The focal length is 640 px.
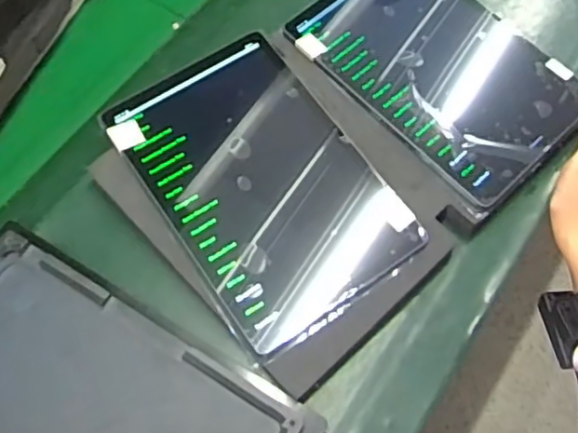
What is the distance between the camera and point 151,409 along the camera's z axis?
481mm

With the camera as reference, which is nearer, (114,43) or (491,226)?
(491,226)

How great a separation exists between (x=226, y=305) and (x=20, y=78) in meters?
0.304

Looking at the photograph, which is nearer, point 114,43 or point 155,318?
point 155,318

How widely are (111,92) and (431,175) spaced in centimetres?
32.3

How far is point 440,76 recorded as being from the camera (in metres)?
0.582

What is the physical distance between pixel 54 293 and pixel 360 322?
0.238 meters

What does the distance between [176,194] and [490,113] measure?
0.937 ft

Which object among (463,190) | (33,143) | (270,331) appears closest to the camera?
(270,331)

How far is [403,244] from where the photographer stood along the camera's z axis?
20.45 inches

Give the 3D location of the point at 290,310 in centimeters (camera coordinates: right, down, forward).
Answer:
(0.2, 7.2, 49.9)

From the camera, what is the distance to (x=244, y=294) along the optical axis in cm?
50.4

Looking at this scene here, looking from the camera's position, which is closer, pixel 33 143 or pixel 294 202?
pixel 294 202

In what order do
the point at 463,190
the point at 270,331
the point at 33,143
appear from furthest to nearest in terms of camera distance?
1. the point at 33,143
2. the point at 463,190
3. the point at 270,331

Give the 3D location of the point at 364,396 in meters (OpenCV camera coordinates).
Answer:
(0.060, 0.141, 0.510)

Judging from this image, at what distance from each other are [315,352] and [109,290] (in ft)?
0.558

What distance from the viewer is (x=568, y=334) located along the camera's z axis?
22.59 inches

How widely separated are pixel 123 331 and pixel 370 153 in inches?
9.83

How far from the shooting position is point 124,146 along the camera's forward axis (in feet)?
1.822

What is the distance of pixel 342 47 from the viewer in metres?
0.596

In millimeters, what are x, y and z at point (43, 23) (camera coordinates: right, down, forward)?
(-232, -182, 613)

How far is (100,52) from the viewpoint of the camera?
0.668 metres

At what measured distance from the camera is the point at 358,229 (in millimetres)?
524
